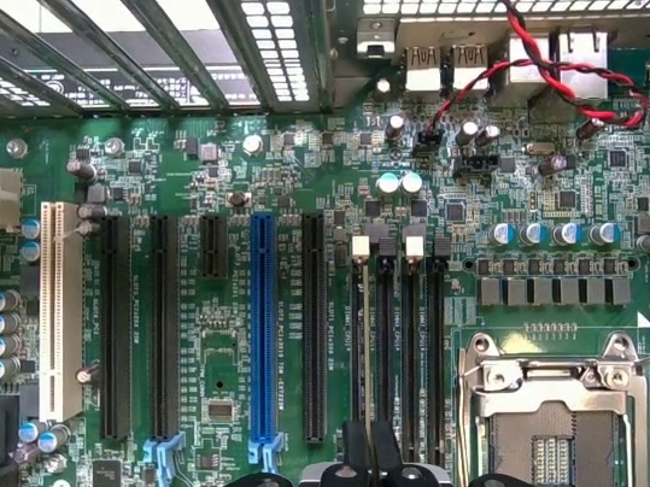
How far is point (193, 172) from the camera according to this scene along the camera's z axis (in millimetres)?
201

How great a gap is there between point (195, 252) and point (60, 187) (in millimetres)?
64

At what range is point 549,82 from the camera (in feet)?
0.306

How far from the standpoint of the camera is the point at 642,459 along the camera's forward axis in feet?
0.605

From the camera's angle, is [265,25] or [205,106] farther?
[205,106]

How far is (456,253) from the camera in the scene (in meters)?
0.194

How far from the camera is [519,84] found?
0.564 ft

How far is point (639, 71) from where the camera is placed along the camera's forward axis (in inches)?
7.43

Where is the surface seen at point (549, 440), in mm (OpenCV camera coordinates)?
(90, 80, 186)

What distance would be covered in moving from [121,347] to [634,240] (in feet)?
0.708

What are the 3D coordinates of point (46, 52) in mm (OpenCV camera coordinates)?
(-85, -59, 147)

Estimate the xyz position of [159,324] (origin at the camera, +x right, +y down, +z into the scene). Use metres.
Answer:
(-0.068, 0.034, 0.195)

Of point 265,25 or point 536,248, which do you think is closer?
point 265,25

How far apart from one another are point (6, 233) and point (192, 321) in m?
0.088

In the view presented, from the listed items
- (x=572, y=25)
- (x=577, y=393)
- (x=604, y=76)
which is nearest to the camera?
(x=604, y=76)

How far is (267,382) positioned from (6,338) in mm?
109

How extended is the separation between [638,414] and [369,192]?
0.141 m

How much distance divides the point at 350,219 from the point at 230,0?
10.0 centimetres

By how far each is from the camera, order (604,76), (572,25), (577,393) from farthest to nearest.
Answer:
(577,393), (572,25), (604,76)

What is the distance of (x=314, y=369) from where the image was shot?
0.631 ft

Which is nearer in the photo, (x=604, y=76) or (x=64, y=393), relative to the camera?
(x=604, y=76)

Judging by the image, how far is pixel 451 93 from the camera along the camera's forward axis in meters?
0.189

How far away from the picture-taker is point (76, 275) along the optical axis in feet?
0.637
